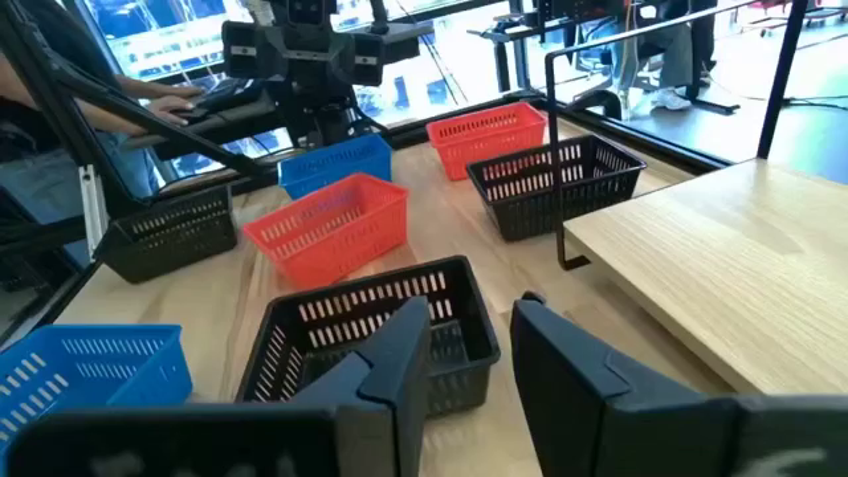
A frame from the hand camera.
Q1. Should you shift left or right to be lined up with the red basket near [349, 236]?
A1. left

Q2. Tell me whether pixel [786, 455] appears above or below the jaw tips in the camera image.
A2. below

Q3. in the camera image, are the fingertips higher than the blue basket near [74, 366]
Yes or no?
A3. yes

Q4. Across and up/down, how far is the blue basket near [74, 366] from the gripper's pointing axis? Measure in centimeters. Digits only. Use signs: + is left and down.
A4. 32, 17

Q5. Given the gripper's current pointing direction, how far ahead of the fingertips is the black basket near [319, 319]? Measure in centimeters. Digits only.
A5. 20

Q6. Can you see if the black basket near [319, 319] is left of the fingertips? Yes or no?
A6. yes

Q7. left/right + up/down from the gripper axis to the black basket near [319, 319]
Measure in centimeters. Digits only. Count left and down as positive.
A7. 10, 12

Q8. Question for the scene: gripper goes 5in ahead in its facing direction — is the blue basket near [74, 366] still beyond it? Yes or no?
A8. yes

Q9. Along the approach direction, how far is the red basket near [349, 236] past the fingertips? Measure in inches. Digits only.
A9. 12

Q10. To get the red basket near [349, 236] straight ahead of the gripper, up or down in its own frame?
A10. down

